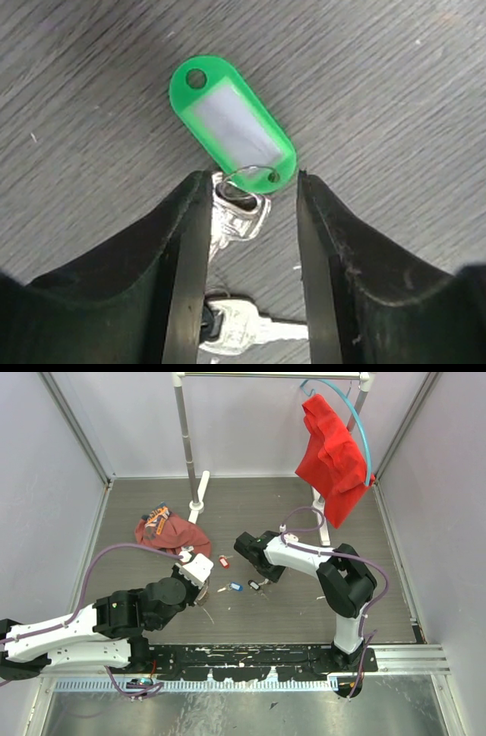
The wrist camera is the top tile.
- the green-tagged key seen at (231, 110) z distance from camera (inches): 6.1
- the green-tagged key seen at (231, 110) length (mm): 49
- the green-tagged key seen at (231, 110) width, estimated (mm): 22
